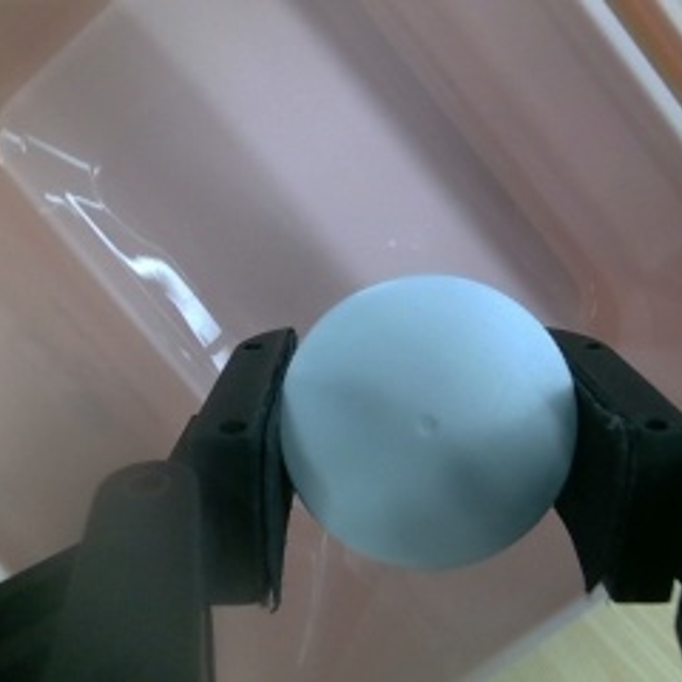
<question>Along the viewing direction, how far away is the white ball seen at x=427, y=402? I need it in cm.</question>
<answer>8.4 centimetres.</answer>
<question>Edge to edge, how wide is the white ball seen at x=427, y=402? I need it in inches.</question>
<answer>1.6 inches.</answer>
